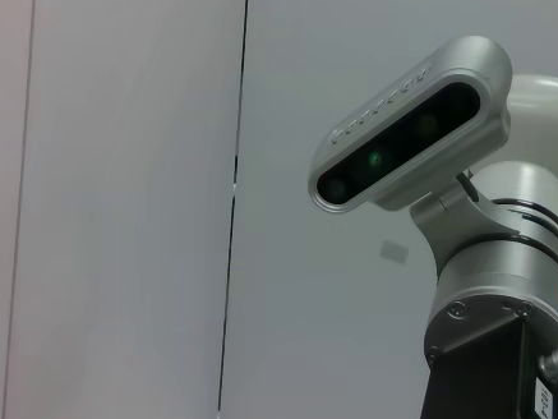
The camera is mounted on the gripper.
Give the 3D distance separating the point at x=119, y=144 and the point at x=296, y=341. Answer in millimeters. 354 mm
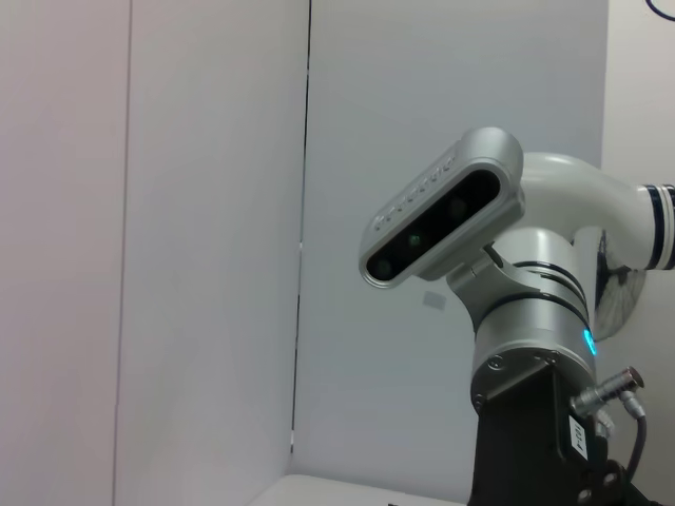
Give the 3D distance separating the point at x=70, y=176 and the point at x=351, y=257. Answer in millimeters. 478 mm
